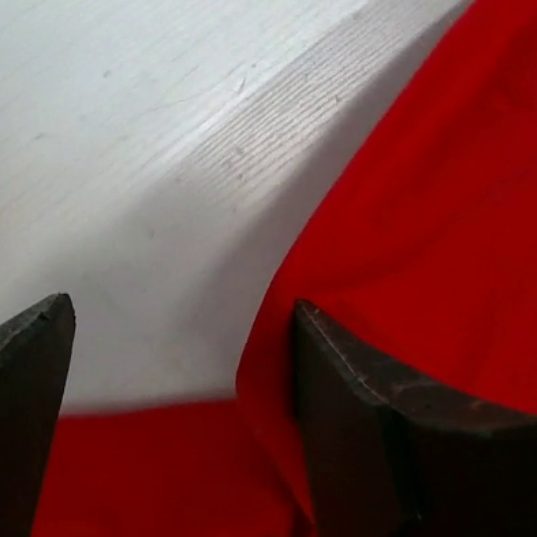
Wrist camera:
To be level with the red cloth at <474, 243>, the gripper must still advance 0.05 metres.
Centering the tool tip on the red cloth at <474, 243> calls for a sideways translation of 0.11 metres right.
